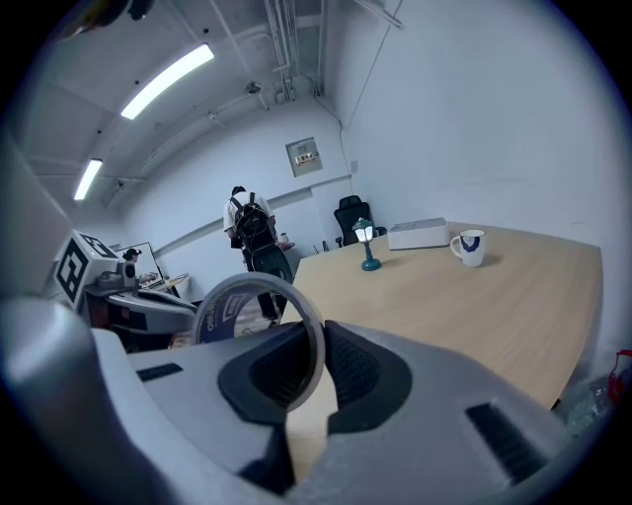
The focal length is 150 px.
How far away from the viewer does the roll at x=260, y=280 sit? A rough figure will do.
Approx. 4 inches.
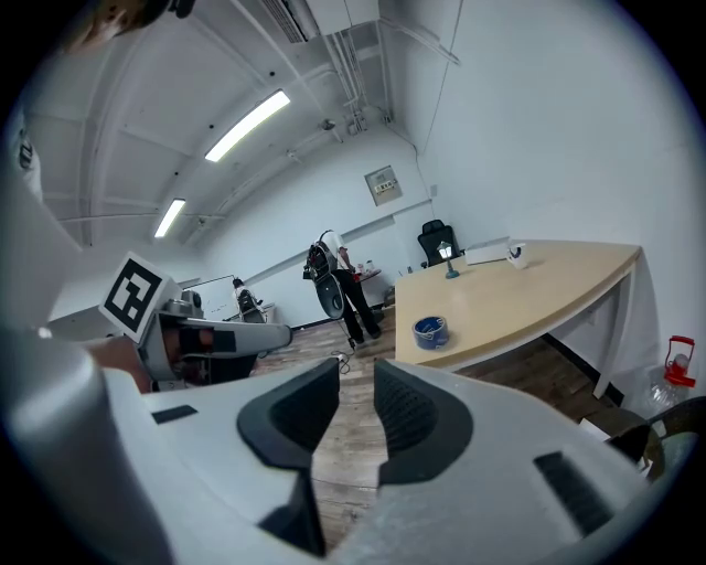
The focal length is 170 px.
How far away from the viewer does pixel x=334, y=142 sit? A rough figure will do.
Approx. 96 inches.
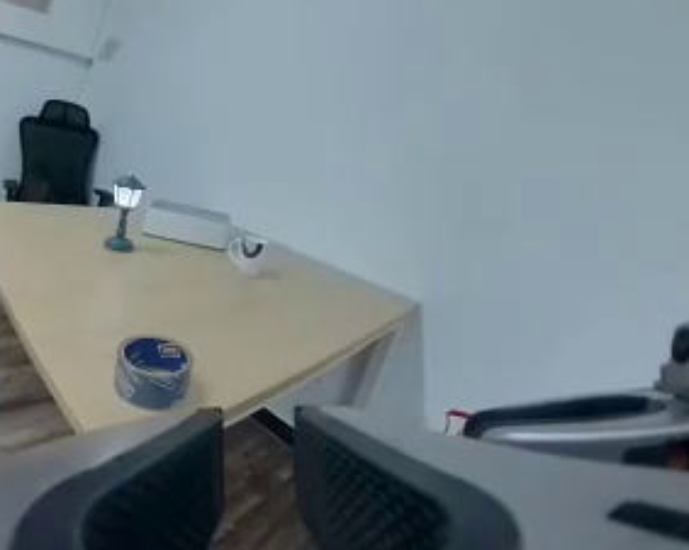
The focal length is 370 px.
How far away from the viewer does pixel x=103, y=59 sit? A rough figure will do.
Approx. 71 inches.
